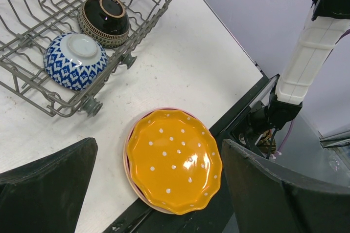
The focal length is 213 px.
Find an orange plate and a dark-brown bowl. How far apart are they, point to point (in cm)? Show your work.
Orange plate: at (174, 160), depth ≈ 39.9 cm
Dark-brown bowl: at (105, 20), depth ≈ 41.7 cm
Difference across the image ≈ 30.4 cm
Depth difference = 41.7 − 39.9 = 1.8 cm
Distance = √(difference across the image² + depth difference²) = √(30.4² + 1.8²) = 30.5 cm
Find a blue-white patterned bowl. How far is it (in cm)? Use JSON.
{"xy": [76, 59], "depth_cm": 35.5}
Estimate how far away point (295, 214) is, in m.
0.063
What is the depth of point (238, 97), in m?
0.623
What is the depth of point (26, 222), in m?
0.075
